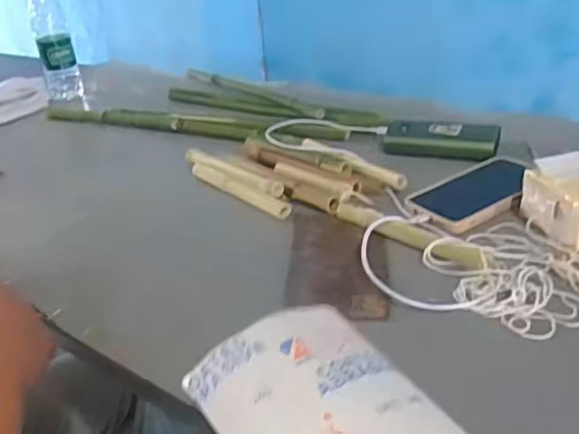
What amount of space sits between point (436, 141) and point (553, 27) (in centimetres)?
61.3

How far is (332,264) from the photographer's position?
61.1cm

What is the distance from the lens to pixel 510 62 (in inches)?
52.75

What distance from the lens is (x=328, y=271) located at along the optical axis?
60.1 cm

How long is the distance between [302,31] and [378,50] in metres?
0.25

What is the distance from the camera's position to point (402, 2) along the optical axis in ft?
4.90

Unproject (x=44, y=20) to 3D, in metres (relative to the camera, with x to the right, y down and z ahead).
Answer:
(-0.451, -0.362, 1.115)

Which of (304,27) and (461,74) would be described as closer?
(461,74)

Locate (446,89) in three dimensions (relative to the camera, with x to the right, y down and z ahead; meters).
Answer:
(0.372, -0.304, 1.478)

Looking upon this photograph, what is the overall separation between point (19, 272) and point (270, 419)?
43.2cm

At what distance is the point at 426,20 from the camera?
1465 millimetres

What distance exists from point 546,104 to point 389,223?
0.83m

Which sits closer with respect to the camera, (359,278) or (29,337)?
(29,337)

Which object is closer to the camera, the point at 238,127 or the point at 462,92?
the point at 238,127

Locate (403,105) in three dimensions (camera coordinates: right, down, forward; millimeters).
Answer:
(194, -190, 1055)

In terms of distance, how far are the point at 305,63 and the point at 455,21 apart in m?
0.48

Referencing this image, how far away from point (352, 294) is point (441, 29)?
3.482 feet

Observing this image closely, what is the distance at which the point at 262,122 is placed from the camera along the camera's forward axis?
94.6 centimetres

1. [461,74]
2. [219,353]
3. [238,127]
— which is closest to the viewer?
[219,353]

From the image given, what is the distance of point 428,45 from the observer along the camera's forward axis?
148.3 centimetres

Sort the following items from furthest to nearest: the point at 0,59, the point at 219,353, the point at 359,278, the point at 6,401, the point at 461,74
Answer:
the point at 0,59 → the point at 461,74 → the point at 359,278 → the point at 6,401 → the point at 219,353

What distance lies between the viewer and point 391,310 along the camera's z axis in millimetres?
542

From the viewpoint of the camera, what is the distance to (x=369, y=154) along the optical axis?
0.85 metres
